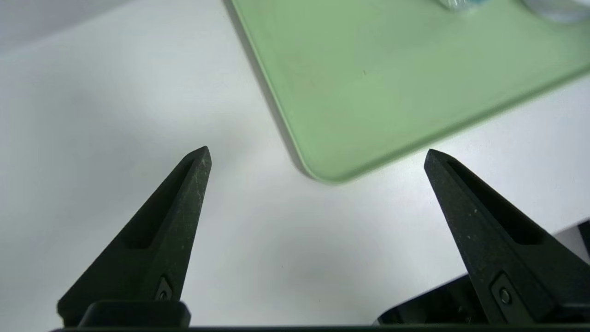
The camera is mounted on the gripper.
Find the real distance, not the image one, between point (48,63) and point (395,110). Estimated: 0.322 meters.
Find the real distance, not the image one, between point (121,92) and point (240,270). Estimated: 0.200 meters.
Find the real distance, not the image one, between point (488,273) and point (128,242). Estimated: 0.101 meters.
At what distance from the camera does point (395,110) appear? Depth: 0.284 meters.
What's the camera's distance to point (128,242)? 0.077 meters.
What's the depth of point (48,63) in this frame? Close to 0.265 meters.
